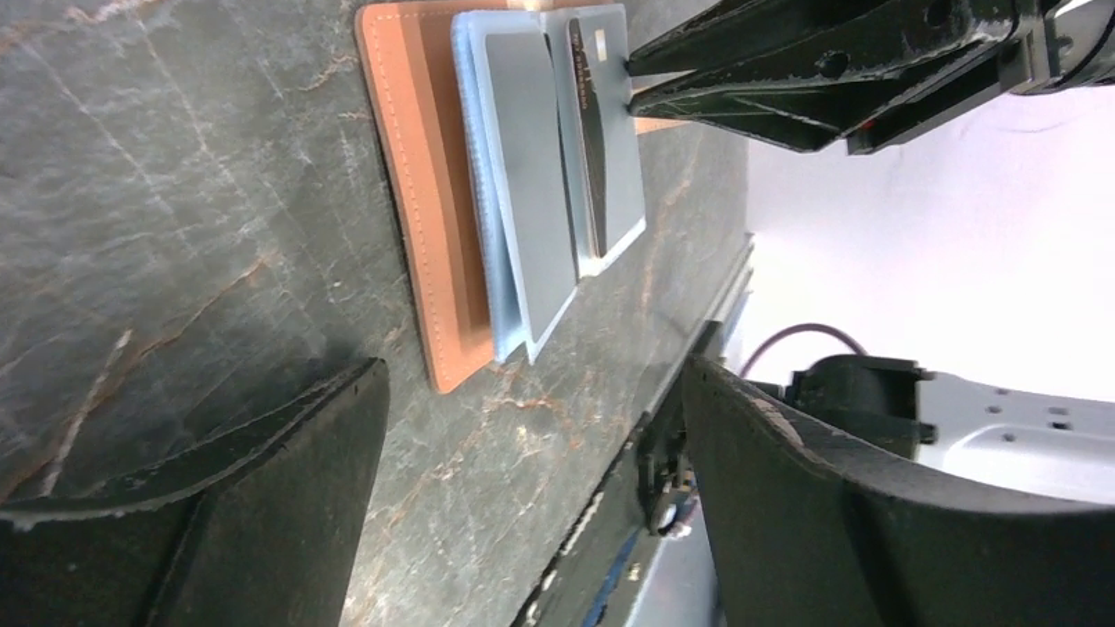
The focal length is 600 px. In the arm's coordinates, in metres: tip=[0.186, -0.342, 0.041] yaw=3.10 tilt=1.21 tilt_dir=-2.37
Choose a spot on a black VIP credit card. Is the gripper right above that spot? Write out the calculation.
Black VIP credit card: pixel (590, 128)
Going straight down, the gripper lands at: (421, 356)
Error right in the picture ≈ 0.075 m
Error up in the picture ≈ 0.068 m
Picture right, in the arm's axes = (cos(yaw), sin(yaw)) = (cos(3.10), sin(3.10)) = (-0.999, 0.042)
Picture up, in the arm's axes = (-sin(yaw), cos(yaw)) = (-0.042, -0.999)
Move = error right × picture right + error up × picture up = 0.075 × (-0.999, 0.042) + 0.068 × (-0.042, -0.999) = (-0.078, -0.065) m
Target = tip + move = (0.186, -0.342) + (-0.078, -0.065) = (0.108, -0.407) m
Distance to move = √((-0.078)² + (-0.065)²) = 0.102 m
Lined up (within 0.02 m)? 0.102 ≥ 0.02, so no
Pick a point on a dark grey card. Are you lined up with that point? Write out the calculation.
Dark grey card: pixel (517, 58)
Going straight down, the gripper lands at: (421, 356)
Error right in the picture ≈ 0.022 m
Error up in the picture ≈ 0.081 m
Picture right, in the arm's axes = (cos(yaw), sin(yaw)) = (cos(3.10), sin(3.10)) = (-0.999, 0.042)
Picture up, in the arm's axes = (-sin(yaw), cos(yaw)) = (-0.042, -0.999)
Move = error right × picture right + error up × picture up = 0.022 × (-0.999, 0.042) + 0.081 × (-0.042, -0.999) = (-0.025, -0.080) m
Target = tip + move = (0.186, -0.342) + (-0.025, -0.080) = (0.161, -0.422) m
Distance to move = √((-0.025)² + (-0.080)²) = 0.084 m
Lined up (within 0.02 m)? 0.084 ≥ 0.02, so no
